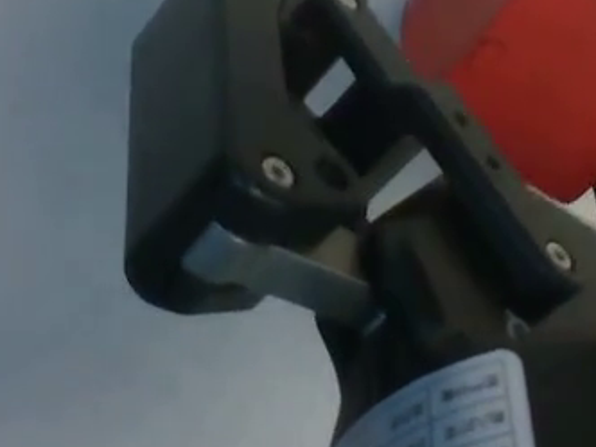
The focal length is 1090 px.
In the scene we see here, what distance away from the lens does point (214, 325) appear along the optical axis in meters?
0.37

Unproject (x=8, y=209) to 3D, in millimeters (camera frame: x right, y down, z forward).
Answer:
(-88, -5, 338)

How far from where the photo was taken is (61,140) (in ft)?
1.05

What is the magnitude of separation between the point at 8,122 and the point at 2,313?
79mm

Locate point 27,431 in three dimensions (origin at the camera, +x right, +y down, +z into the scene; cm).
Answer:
(-9.8, 7.6, 40.9)

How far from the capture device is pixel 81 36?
297 millimetres

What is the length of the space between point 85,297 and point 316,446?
10.8 centimetres

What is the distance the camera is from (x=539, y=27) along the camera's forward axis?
230mm

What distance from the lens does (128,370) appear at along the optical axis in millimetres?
386

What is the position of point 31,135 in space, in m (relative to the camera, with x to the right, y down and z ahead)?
(-0.077, -0.025, 0.319)

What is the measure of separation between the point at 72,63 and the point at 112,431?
0.526 feet

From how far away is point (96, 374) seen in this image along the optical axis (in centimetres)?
38.8

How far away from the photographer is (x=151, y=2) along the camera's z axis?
0.949ft

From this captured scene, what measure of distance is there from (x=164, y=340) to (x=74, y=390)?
0.04 m

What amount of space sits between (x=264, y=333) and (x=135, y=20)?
4.91 inches

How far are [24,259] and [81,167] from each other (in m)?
0.04

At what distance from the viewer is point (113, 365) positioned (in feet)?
1.26

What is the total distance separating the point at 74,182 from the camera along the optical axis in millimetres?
331
